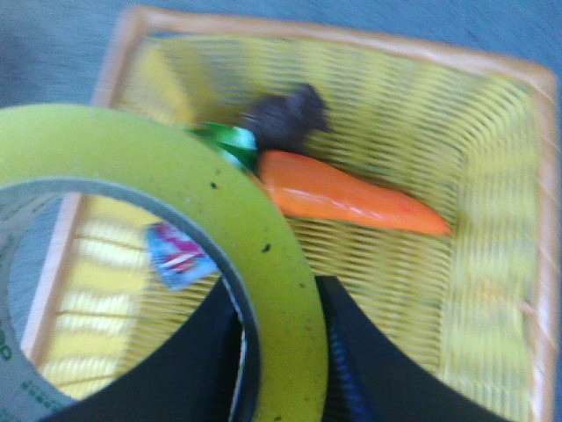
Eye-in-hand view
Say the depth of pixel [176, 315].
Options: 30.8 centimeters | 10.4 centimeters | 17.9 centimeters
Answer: 30.8 centimeters
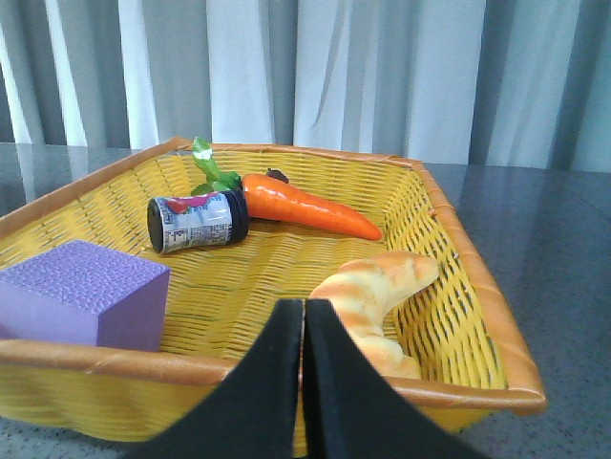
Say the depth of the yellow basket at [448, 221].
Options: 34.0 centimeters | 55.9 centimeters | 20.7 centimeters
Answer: 34.0 centimeters
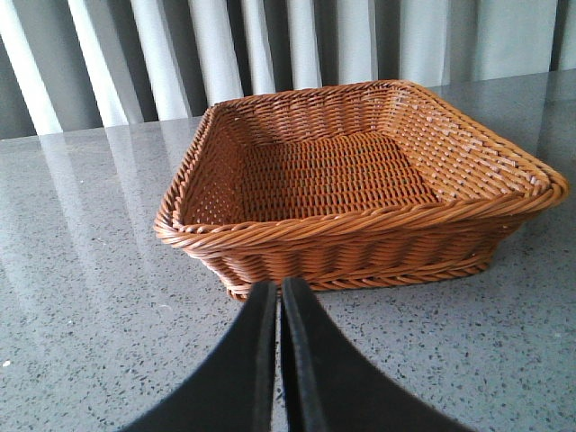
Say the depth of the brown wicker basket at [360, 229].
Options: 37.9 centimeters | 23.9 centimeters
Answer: 23.9 centimeters
